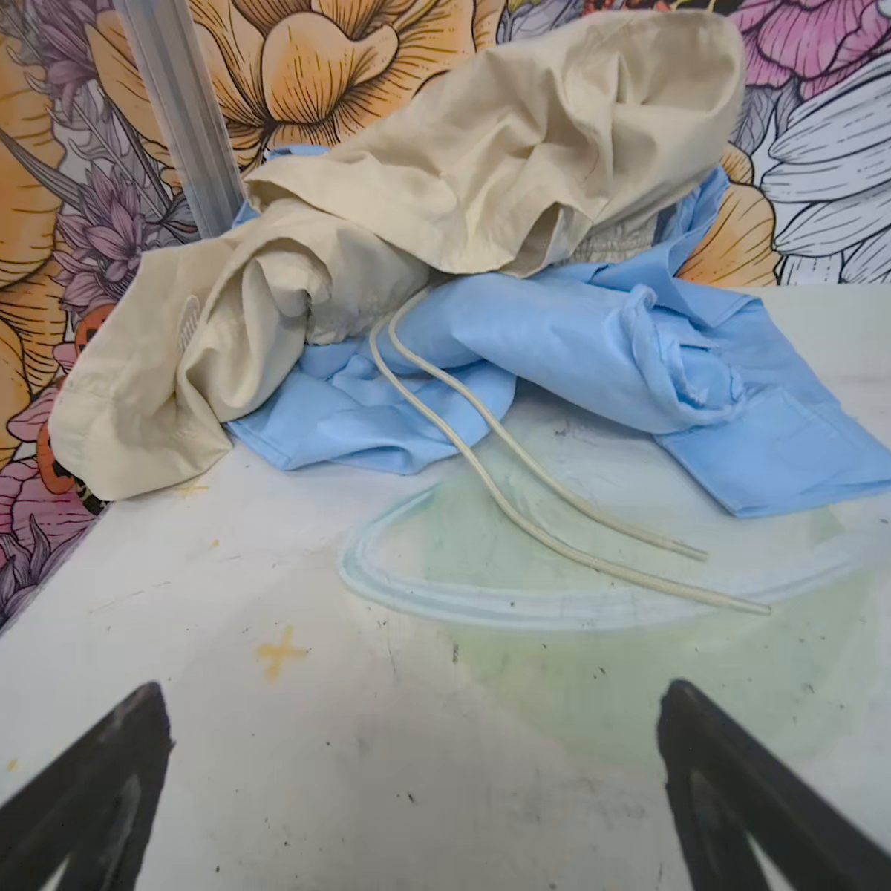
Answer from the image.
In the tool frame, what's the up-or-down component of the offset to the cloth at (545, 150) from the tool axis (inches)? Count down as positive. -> -3.7
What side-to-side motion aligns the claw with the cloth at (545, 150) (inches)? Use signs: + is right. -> 3.3
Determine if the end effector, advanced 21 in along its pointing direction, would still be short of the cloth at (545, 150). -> nope
